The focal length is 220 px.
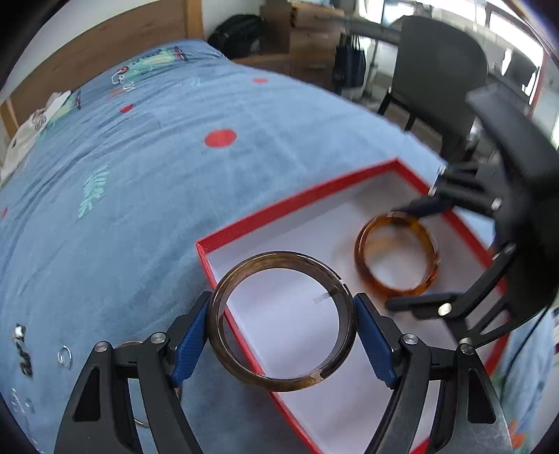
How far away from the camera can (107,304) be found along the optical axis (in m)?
0.13

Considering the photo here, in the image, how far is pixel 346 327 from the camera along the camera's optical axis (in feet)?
0.33

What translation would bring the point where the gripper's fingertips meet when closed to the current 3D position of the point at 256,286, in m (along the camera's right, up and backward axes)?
(-0.020, -0.001, -0.023)

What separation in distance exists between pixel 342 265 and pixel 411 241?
0.07m

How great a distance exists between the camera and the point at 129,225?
0.586 ft

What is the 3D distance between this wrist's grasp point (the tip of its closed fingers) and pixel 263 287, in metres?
0.03

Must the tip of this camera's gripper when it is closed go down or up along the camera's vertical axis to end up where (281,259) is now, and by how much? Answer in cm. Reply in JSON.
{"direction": "up", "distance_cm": 2.3}

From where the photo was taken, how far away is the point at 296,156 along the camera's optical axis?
23.3 centimetres

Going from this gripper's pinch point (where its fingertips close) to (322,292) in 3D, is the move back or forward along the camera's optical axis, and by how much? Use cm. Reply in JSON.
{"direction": "forward", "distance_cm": 2.3}

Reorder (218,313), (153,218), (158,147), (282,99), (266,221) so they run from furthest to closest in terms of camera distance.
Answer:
(282,99) → (158,147) → (153,218) → (266,221) → (218,313)

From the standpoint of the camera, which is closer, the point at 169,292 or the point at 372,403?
the point at 372,403

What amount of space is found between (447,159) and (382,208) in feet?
2.58

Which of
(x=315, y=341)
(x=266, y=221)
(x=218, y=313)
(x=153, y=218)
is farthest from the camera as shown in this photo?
(x=153, y=218)

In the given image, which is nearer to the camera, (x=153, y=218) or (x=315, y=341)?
(x=315, y=341)

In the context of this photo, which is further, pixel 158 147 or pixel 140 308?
pixel 158 147

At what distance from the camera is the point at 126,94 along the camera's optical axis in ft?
1.48

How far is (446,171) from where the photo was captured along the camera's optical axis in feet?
0.47

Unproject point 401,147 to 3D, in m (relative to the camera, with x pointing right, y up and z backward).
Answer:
(0.182, 0.140, -0.275)

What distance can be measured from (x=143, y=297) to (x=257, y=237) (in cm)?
10.7

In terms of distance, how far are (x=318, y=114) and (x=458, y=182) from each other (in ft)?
0.83

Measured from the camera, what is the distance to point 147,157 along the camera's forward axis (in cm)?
24.1

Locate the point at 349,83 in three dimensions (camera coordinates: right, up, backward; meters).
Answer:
(0.460, 1.075, -1.171)

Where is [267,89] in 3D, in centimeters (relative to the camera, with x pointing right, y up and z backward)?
(-3.5, 32.5, -38.9)

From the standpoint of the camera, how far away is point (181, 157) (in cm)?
23.8

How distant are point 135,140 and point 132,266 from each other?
9.78 inches

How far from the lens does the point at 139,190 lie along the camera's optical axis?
20.6cm

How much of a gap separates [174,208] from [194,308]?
0.440ft
